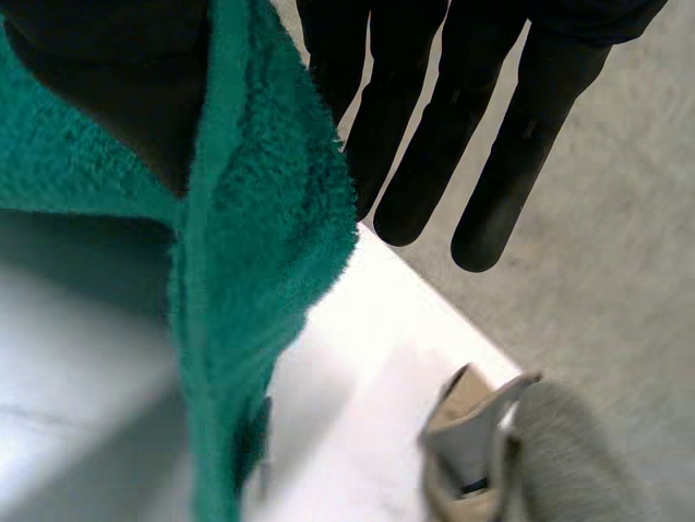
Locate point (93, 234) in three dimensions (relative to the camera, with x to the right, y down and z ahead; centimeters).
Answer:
(-16.2, -1.7, 27.1)

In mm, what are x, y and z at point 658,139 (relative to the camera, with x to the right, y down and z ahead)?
(365, -143, 502)

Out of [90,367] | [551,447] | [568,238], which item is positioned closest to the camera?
[90,367]

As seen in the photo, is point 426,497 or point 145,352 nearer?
point 145,352

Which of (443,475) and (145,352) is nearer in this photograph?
(145,352)

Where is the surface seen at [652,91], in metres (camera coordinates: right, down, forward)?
(0.350, -0.195, 0.490)

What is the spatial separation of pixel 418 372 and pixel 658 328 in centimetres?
35.8

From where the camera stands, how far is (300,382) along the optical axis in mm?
312

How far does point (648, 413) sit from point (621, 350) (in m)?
0.098

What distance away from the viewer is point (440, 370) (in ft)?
1.482

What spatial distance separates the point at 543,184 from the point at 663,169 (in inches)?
5.15

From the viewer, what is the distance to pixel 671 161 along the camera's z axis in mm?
504

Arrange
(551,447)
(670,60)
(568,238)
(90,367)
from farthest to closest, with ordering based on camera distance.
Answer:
(568,238), (670,60), (551,447), (90,367)

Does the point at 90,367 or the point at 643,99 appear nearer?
the point at 90,367

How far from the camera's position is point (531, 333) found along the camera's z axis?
613mm

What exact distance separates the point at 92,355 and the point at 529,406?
30.0 cm

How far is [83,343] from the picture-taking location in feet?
0.729

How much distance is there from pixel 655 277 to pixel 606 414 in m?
0.206

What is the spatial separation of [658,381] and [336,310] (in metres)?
0.467

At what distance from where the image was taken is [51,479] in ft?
0.589

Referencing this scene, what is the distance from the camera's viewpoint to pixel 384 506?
11.01 inches

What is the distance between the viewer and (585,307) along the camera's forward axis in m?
0.581

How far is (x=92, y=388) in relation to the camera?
0.693ft
